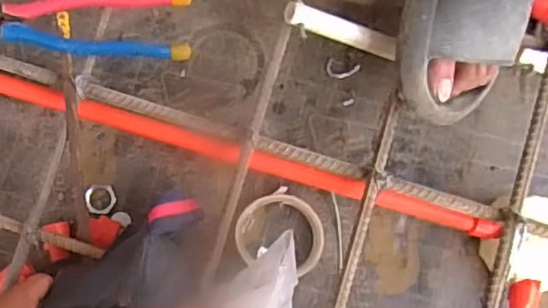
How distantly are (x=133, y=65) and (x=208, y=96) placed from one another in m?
0.092

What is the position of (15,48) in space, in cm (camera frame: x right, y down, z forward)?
(-29.1, -12.0, 65.4)

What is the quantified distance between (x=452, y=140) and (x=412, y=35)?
0.148 m

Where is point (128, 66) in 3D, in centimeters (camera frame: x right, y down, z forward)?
(-16.5, -9.9, 67.3)

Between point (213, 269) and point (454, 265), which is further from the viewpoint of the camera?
point (454, 265)

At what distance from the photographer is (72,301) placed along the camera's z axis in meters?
0.512

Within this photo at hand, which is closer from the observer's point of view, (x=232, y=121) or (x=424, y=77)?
(x=424, y=77)

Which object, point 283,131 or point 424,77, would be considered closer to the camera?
point 424,77

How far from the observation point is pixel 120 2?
0.598m

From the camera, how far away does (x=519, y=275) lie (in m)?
0.657

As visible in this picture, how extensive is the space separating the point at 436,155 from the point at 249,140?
212 millimetres

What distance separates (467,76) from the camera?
63.1 centimetres

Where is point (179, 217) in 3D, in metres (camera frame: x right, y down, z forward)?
(-0.089, 0.059, 0.556)

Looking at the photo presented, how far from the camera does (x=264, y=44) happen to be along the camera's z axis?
0.686 meters

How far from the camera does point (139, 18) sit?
681mm

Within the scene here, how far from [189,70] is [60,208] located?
0.210m

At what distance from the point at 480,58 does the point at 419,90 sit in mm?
65

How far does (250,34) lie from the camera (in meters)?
0.689

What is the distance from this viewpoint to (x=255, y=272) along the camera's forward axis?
571 millimetres

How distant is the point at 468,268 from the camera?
673 mm

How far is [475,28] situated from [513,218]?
0.599 feet
